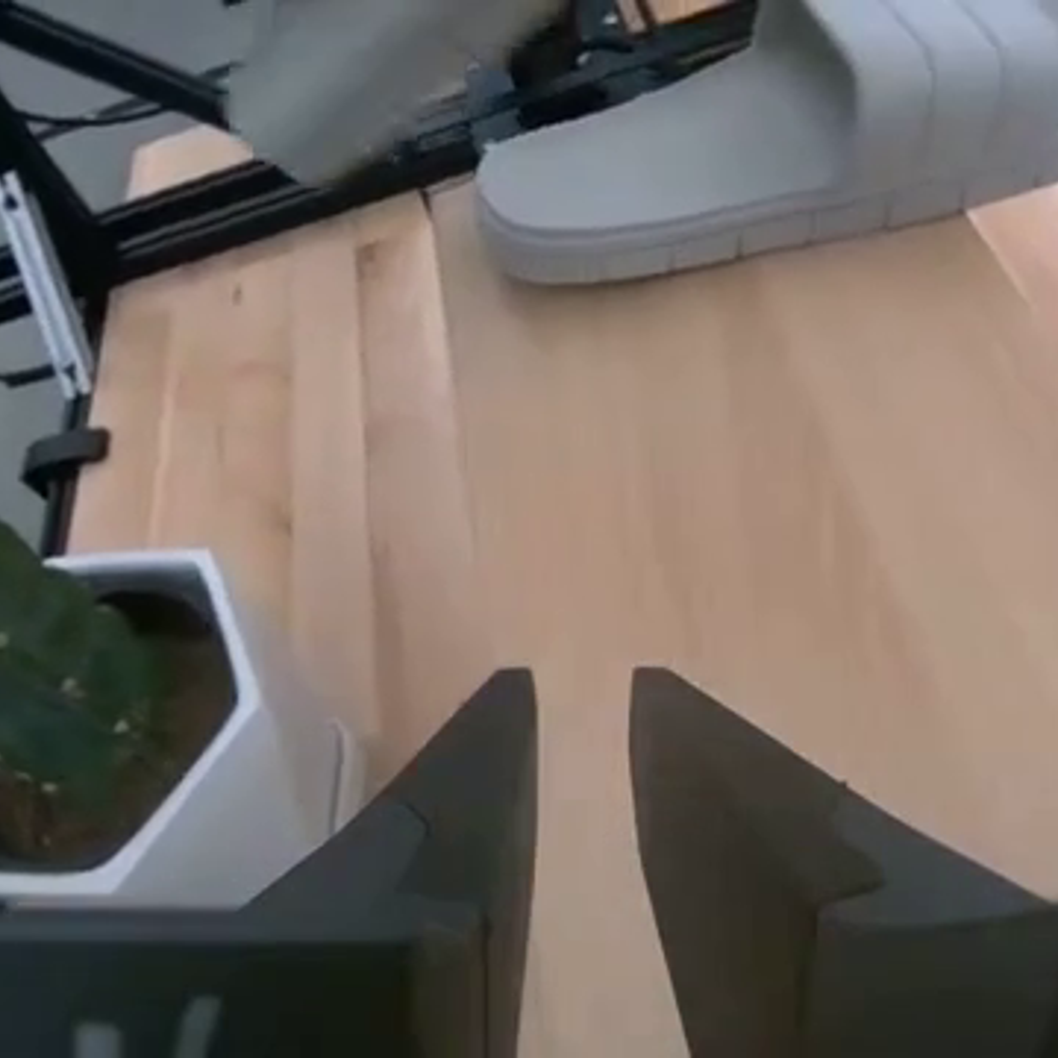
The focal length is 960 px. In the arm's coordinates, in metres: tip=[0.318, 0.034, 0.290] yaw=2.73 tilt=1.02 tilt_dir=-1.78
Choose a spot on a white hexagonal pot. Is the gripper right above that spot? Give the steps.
White hexagonal pot: at (265, 794)
Going straight down, the gripper lands at: (786, 1052)
Offset right in the image ≈ -0.161 m
Offset up in the image ≈ 0.074 m
Image right, in the arm's axes = (cos(yaw), sin(yaw)) = (cos(2.73), sin(2.73)) = (-0.916, 0.400)
Image up, in the arm's axes = (-sin(yaw), cos(yaw)) = (-0.400, -0.916)
Move = offset right × image right + offset up × image up = -0.161 × (-0.916, 0.400) + 0.074 × (-0.400, -0.916) = (0.118, -0.132) m
Target = tip + move = (0.318, 0.034) + (0.118, -0.132) = (0.436, -0.098) m
Length of the move = √(0.118² + (-0.132)²) = 0.177 m
Lined up (within 0.02 m)? 0.177 ≥ 0.02, so no
